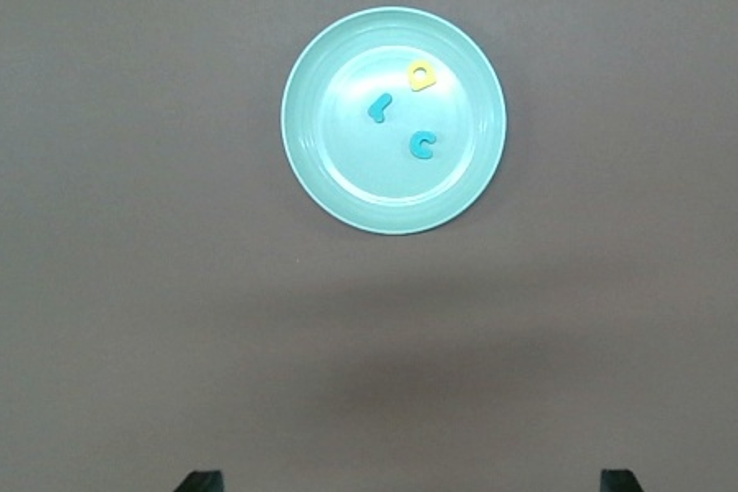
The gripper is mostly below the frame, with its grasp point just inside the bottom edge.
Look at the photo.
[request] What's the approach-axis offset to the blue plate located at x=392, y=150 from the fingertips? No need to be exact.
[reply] approximately 17 in
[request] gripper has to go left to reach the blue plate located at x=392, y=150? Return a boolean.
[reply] true
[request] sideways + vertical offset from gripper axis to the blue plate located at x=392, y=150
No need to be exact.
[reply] 2 in to the left, then 4 in up
